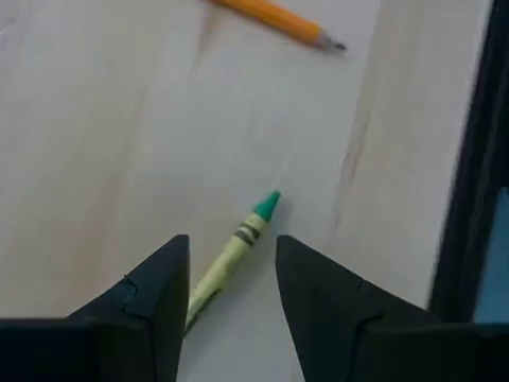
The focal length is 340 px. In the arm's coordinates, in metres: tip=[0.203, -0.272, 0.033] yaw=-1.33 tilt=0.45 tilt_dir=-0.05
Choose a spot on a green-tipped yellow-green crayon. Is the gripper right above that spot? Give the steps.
Green-tipped yellow-green crayon: pixel (235, 249)
Going straight down, the gripper lands at: (221, 246)
Error right in the picture ≈ 0.005 m
Error up in the picture ≈ -0.001 m
Picture right, in the arm's axes = (cos(yaw), sin(yaw)) = (cos(-1.33), sin(-1.33)) = (0.238, -0.971)
Picture up, in the arm's axes = (-sin(yaw), cos(yaw)) = (0.971, 0.238)
Move = error right · picture right + error up · picture up = 0.005 · (0.238, -0.971) + (-0.001) · (0.971, 0.238) = (0.000, -0.005) m
New position = tip + move = (0.203, -0.272) + (0.000, -0.005) = (0.203, -0.277) m
Distance to move = √(0.000² + (-0.005)²) = 0.005 m
Lined up (within 0.02 m)? 0.005 < 0.02, so yes
